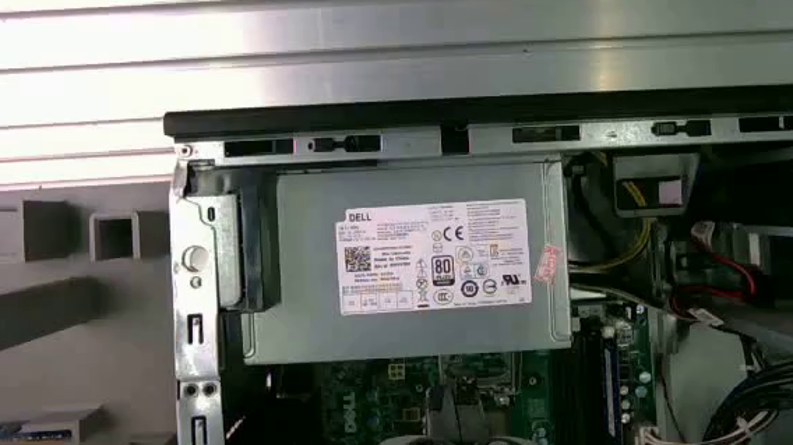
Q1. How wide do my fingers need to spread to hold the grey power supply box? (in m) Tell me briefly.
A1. 0.076 meters, roughly.

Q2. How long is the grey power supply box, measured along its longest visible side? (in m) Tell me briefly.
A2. Best guess, 0.115 meters.

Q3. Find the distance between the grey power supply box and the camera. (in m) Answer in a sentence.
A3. It's roughly 0.223 meters from the lens.

